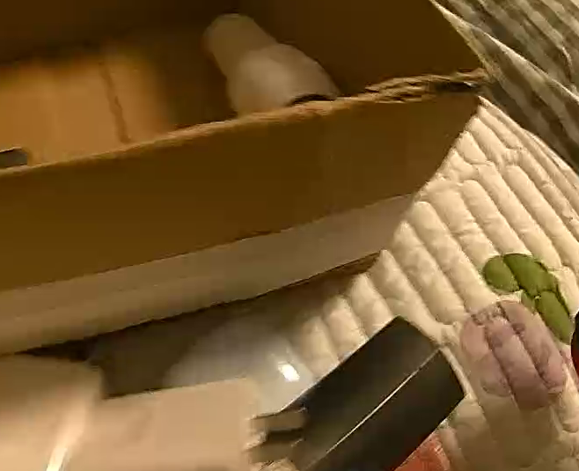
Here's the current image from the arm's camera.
What's the distance from my viewpoint to the spot at (391,336)? Round it. -> Around 20 centimeters
Note to self: check how much farther the spot at (17,107) is from the camera than the spot at (227,405). Round it. -> Around 10 centimeters
Can you tell if the spot at (66,467) is closer to the camera than the spot at (273,409)? Write 1 for yes and 0 for no. -> 1
